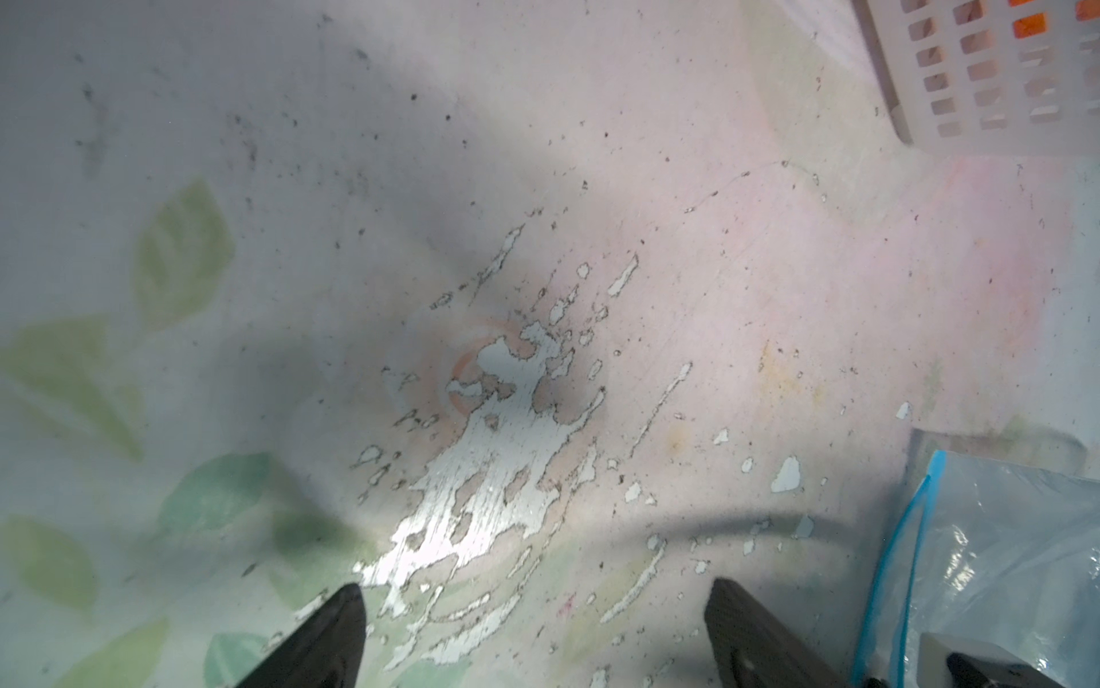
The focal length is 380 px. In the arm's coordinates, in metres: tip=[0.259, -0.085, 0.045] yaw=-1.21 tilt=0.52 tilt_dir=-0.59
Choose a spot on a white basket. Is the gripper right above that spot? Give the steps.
White basket: at (994, 92)
Going straight down, the gripper lands at: (484, 522)
Offset right in the image ≈ 0.219 m
Offset up in the image ≈ 0.150 m
Image right, in the arm's axes = (cos(yaw), sin(yaw)) = (cos(-1.21), sin(-1.21)) = (0.353, -0.936)
Image up, in the arm's axes = (-sin(yaw), cos(yaw)) = (0.936, 0.353)
Move = offset right × image right + offset up × image up = 0.219 × (0.353, -0.936) + 0.150 × (0.936, 0.353) = (0.218, -0.152) m
Goal = tip + move = (0.259, -0.085) + (0.218, -0.152) = (0.477, -0.237) m
Length of the move = √(0.218² + (-0.152)²) = 0.266 m
Lined up (within 0.02 m)? 0.266 ≥ 0.02, so no
